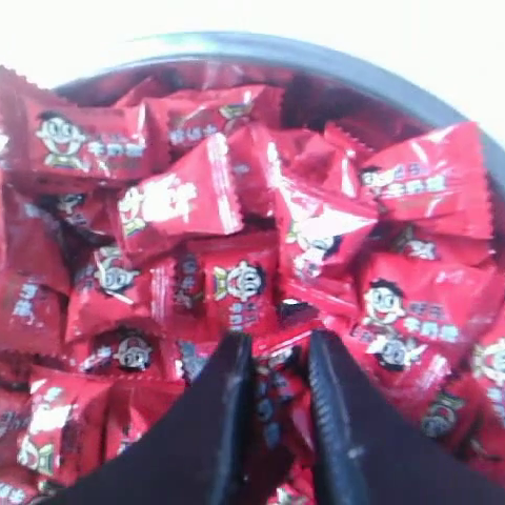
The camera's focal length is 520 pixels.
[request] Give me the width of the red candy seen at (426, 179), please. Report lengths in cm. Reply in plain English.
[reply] To fit around the red candy seen at (426, 179), the fingers should spread 2.8 centimetres.
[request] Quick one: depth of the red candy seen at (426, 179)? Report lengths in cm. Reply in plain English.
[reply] Measured from the camera, the red candy seen at (426, 179) is 13.6 centimetres away.
